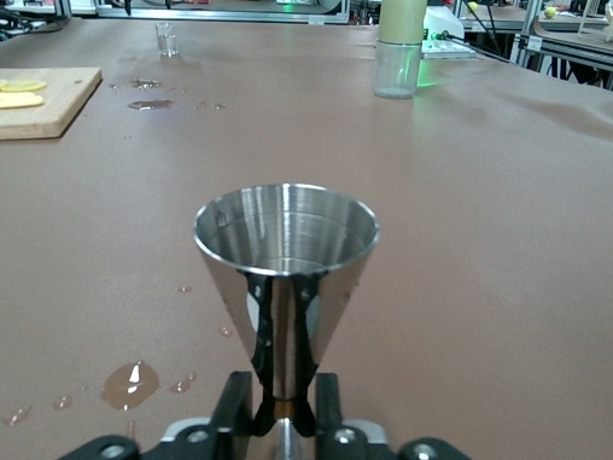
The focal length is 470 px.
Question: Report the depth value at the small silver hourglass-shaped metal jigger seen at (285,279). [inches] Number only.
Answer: 4.4

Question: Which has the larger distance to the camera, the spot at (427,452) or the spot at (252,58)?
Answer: spot at (252,58)

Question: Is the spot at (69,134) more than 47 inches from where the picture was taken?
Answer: No

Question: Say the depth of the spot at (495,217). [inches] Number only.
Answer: 15.1

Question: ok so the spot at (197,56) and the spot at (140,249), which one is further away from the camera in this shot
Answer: spot at (197,56)

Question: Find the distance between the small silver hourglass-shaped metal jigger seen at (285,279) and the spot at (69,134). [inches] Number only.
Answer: 19.9

